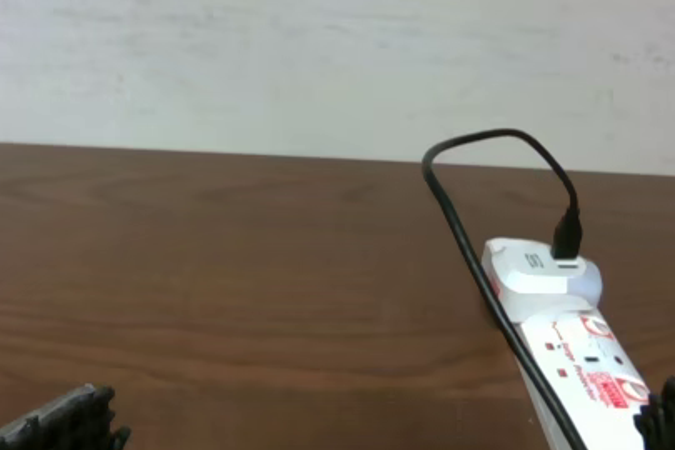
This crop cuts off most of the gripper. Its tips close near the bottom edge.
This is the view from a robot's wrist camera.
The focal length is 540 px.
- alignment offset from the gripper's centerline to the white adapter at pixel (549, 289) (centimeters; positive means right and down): 11, 10
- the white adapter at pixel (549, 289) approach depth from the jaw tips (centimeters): 23
